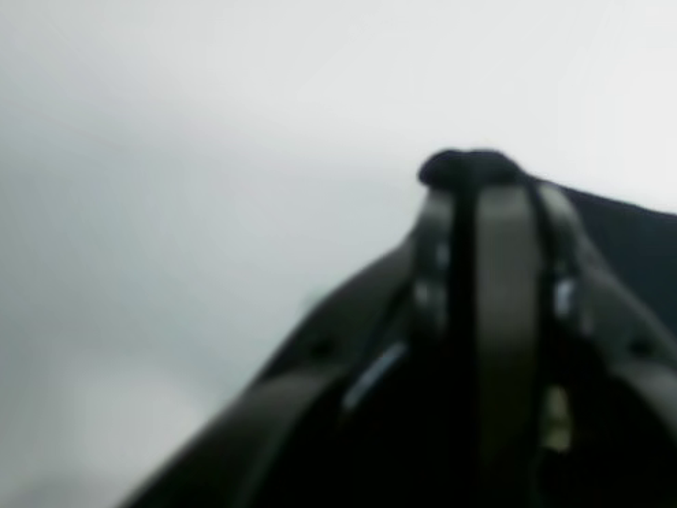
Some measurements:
What's the 3D distance pixel (657, 377) to pixel (92, 433)? [mm] A rough figure will do. -> 158 millimetres
What's the 3D distance pixel (237, 264) to pixel (368, 341)? [mm] A rough figure will do. -> 112 millimetres
What's the 3D distance pixel (297, 419) to pixel (471, 40)? [mm] A rough figure will do. -> 142 millimetres
Would you say pixel (237, 264) is behind pixel (368, 341), depth-wise, from the camera's view? -> Yes
